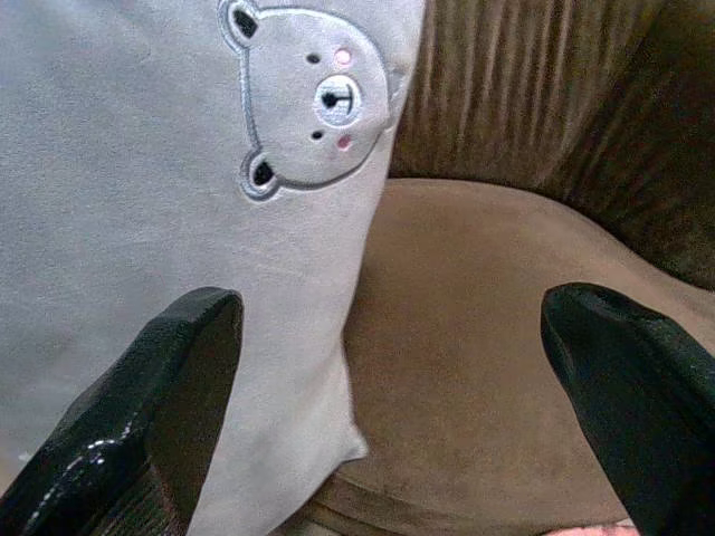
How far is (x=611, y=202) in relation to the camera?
2.410 ft

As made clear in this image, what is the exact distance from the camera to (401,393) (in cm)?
46.2

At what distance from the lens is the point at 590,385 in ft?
0.285

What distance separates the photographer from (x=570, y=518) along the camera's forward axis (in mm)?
451

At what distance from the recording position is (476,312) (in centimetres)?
53.3

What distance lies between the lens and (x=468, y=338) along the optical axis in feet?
1.657

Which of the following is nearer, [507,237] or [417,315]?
[417,315]

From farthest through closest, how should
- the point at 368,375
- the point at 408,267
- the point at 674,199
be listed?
the point at 674,199, the point at 408,267, the point at 368,375

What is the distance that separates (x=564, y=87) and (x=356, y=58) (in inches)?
25.14

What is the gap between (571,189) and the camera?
2.523 ft

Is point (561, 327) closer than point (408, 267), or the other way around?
point (561, 327)

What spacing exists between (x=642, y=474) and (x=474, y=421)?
40.6 cm

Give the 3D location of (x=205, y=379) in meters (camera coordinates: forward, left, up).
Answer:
(0.079, 0.026, -0.020)

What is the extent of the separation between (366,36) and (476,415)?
1.274ft

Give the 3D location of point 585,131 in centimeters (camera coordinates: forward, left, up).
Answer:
(71.7, -36.6, 21.0)

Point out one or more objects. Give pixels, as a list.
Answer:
- pillow (168, 225)

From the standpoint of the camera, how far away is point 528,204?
0.754m

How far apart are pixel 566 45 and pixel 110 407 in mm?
787
